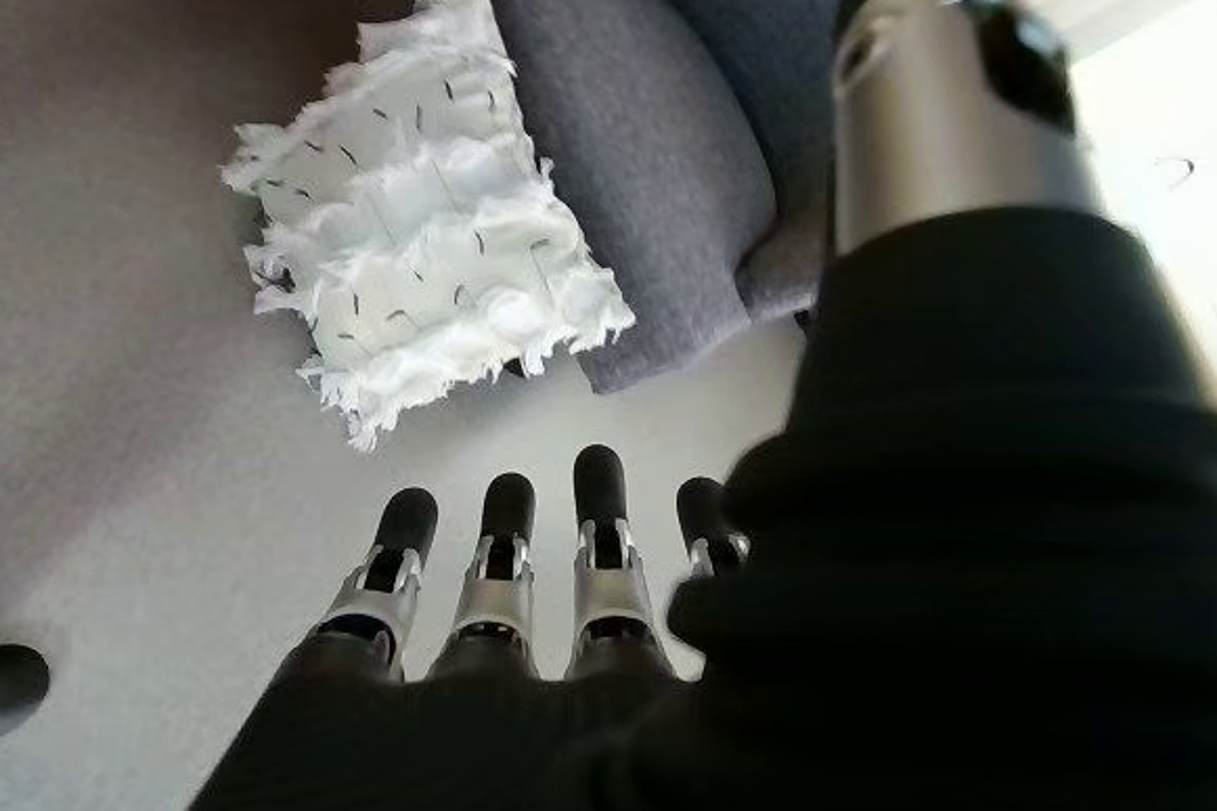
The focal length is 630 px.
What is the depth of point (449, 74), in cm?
63.6
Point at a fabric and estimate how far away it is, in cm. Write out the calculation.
Pixel: (426, 252)
Edge pixels: (336, 70), (475, 380)
Size in pixels = sqrt((475 - 336)^2 + (380 - 70)^2) = 340 px
True size: about 37.0 cm
Distance = focal length * true size / size in pixels = 630 * 37.0 / 340 = 68.6 cm
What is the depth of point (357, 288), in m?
0.68
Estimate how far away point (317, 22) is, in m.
0.99
